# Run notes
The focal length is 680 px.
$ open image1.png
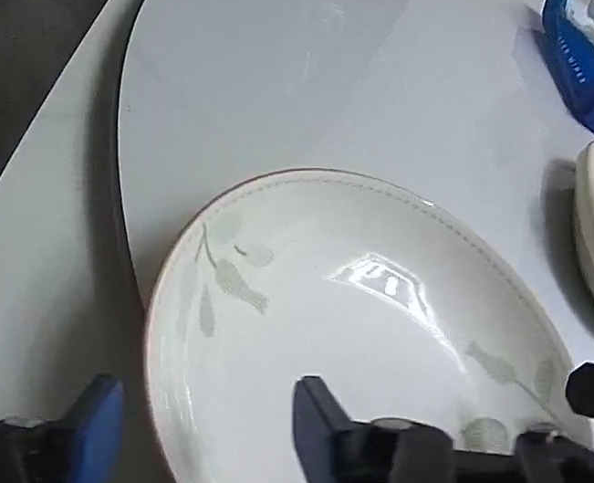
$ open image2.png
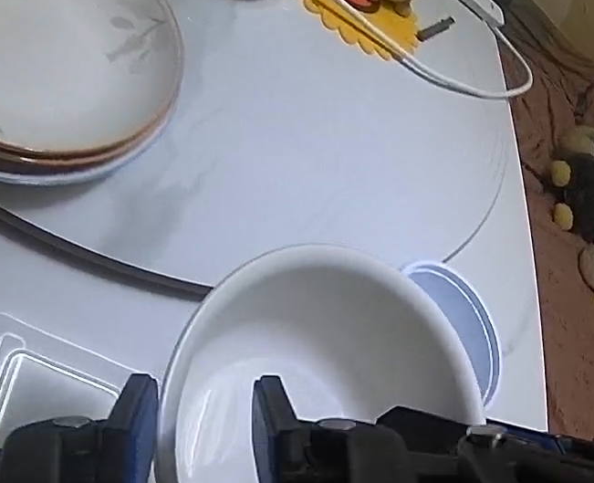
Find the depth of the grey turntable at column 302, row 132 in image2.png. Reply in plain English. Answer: 50.6 cm, roughly.
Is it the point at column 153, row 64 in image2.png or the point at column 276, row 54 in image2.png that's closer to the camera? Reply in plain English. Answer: Looks like the point at column 153, row 64 in image2.png.
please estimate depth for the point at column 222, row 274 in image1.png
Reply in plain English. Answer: That's 23.4 cm.
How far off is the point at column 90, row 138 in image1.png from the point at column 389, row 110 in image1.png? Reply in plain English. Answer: Roughly 18.3 cm.
